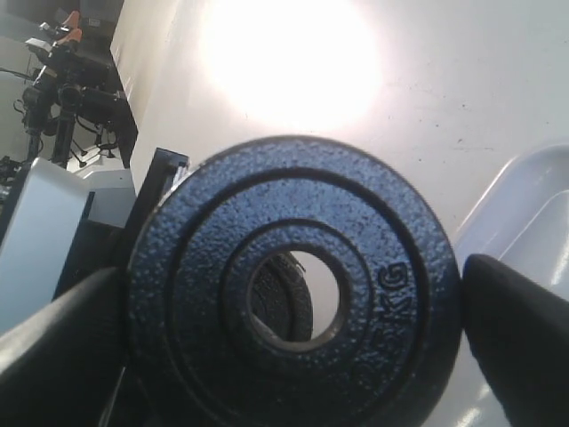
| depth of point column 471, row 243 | 20 cm |
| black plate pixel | column 293, row 200 |
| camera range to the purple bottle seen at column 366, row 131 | No purple bottle in view |
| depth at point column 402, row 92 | 27 cm |
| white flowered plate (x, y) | White flowered plate not found |
